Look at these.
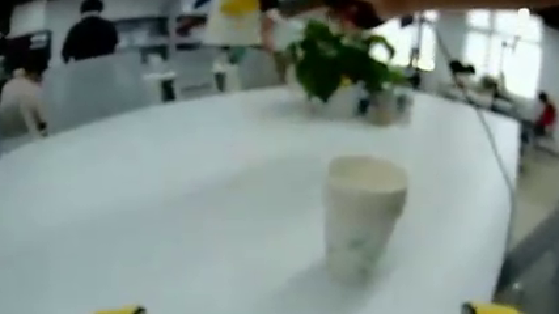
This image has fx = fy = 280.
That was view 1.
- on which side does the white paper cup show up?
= right
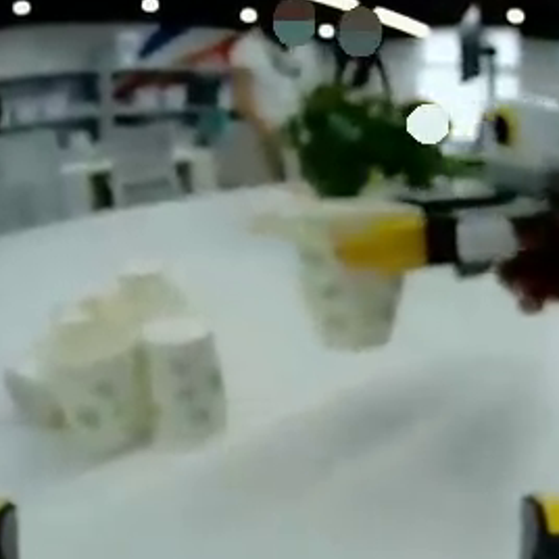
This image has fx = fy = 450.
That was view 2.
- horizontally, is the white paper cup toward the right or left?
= left
